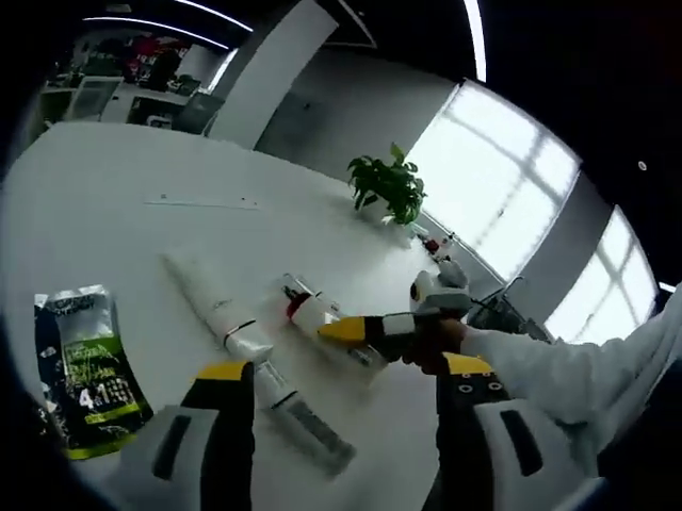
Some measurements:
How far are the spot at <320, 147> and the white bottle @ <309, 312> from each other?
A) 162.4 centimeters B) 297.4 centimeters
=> B
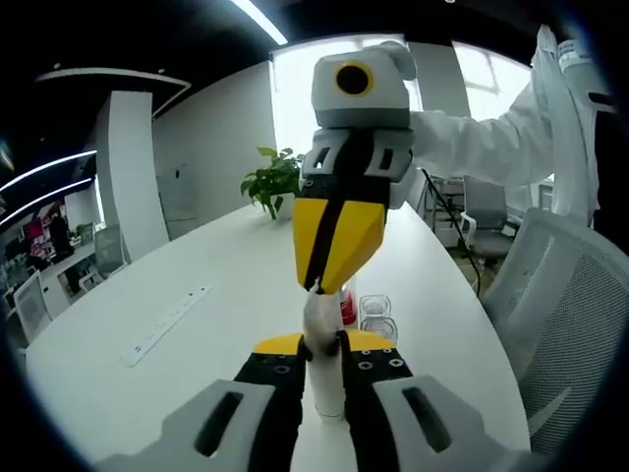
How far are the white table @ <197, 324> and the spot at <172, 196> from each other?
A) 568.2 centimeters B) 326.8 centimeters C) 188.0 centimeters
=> B
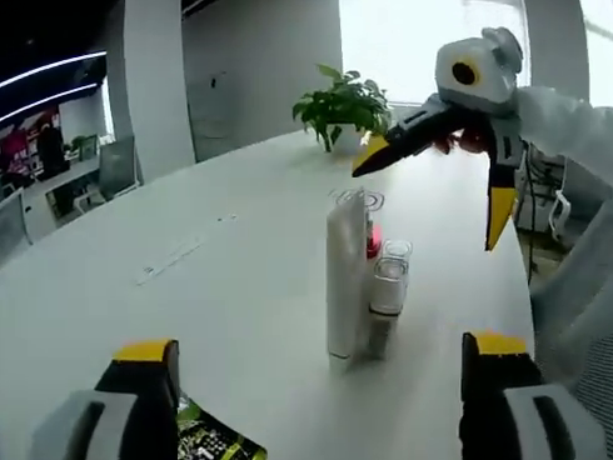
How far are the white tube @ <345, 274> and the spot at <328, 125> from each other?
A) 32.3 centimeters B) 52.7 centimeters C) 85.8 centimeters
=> C
